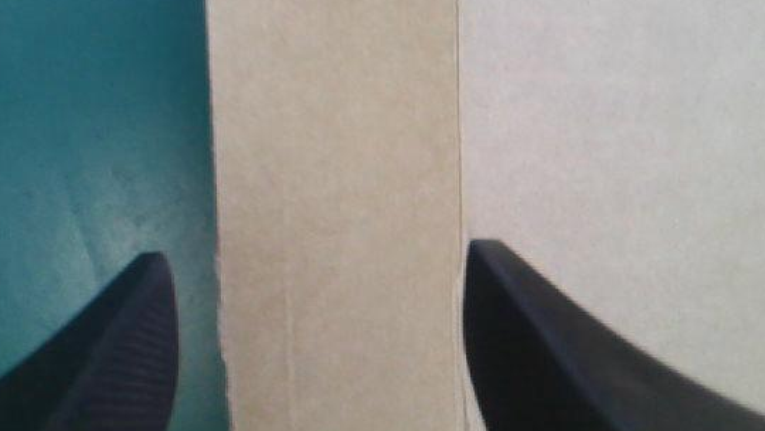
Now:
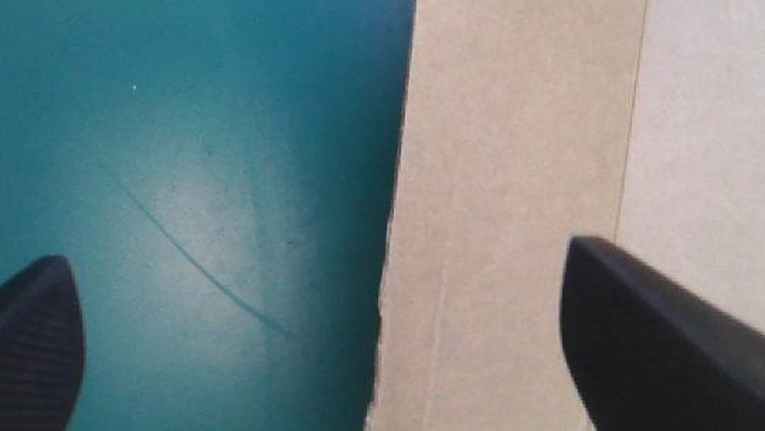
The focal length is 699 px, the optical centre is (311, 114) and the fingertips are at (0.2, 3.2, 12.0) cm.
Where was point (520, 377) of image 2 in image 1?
[387, 387]
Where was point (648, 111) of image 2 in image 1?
[473, 90]
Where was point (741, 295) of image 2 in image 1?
[589, 263]
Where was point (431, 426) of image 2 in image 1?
out of view
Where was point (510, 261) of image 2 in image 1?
[357, 270]
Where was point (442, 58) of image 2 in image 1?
[247, 65]
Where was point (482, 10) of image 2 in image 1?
[284, 5]
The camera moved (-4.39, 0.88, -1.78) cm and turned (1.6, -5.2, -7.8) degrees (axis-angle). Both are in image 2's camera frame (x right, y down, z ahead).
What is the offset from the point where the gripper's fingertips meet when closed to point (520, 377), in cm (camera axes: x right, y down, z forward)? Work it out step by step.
Match in image 1: (387, 387)
Lens distortion: small
With the camera's turn undone = (387, 387) rotated by (-1.6, 5.2, 7.8) degrees = (413, 425)
Disparity in x = 413 - 520 = -107 px
Pixels from centre = 413 - 311 = 102 px
Depth = (focal length * move right - pixels from centre * move ahead) / disparity = (699 * (-4.39) - 102 * (-1.78)) / (-107) = (-3068.61 - (-181.56)) / (-107) = -2887.05 / (-107) = 27.0 cm
Right of the camera = (x - centre x) * depth / focal length = (520 - 311) * 27.0 / 699 = 8.1 cm
Down from the camera = (y - centre y) * depth / focal length = (377 - 114) * 27.0 / 699 = 10.2 cm
Offset = (right, down, depth) - fingertips = (8.1, 10.2, 27.0) - (0.2, 3.2, 12.0) = (7.9, 7.0, 15.0) cm
Between the fingers? no
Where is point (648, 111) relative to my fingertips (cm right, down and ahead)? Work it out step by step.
Match in image 1: (473, 90)
Lens distortion: small
With the camera's turn undone = (473, 90) rotated by (-1.6, 5.2, 7.8) degrees = (542, 136)
Disparity in x = 542 - 648 = -106 px
Pixels from centre = 542 - 311 = 231 px
Depth = (focal length * move right - pixels from centre * move ahead) / disparity = (699 * (-4.39) - 231 * (-1.78)) / (-106) = (-3068.61 - (-411.18)) / (-106) = -2657.43 / (-106) = 25.1 cm
Right of the camera: about 11.9 cm
Down from the camera: about -0.1 cm
Offset = (right, down, depth) - fingertips = (11.9, -0.1, 25.1) - (0.2, 3.2, 12.0) = (11.7, -3.3, 13.1) cm
Between the fingers? no
